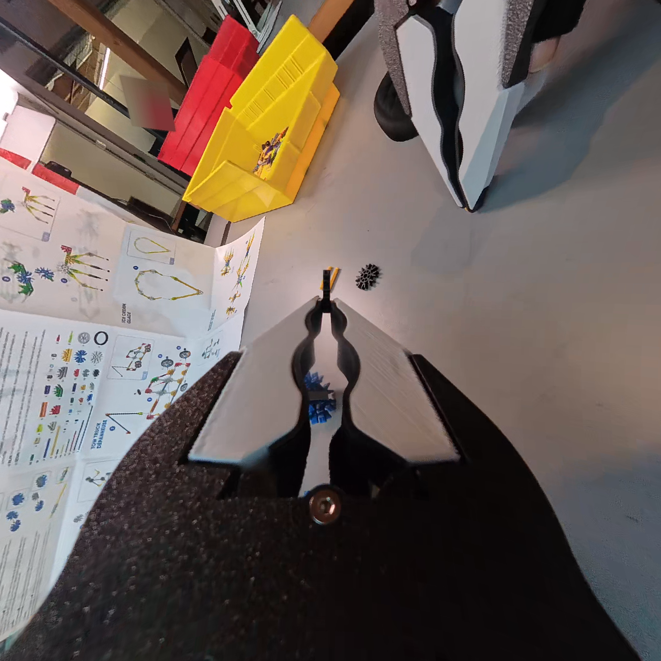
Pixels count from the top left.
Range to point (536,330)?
~5.3 inches

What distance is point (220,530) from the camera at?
~1.9 inches

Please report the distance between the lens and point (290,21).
~14.1 inches

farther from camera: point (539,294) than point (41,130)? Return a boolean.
false

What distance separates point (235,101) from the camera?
~20.9 inches

